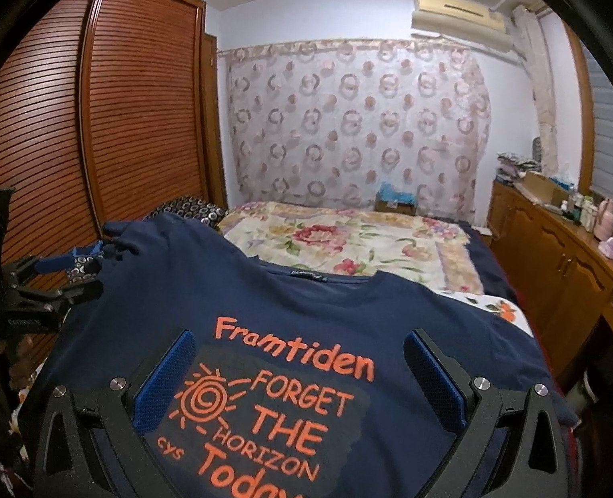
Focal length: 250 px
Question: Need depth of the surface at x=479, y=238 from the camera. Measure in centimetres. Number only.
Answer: 106.1

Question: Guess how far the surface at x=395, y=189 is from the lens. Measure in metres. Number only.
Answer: 1.818

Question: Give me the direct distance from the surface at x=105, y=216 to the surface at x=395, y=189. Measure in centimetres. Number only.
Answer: 184.5

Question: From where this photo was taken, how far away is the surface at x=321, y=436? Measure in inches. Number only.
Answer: 6.2

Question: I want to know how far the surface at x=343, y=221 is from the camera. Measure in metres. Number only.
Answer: 1.231

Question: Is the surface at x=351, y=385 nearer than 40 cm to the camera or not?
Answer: Yep.

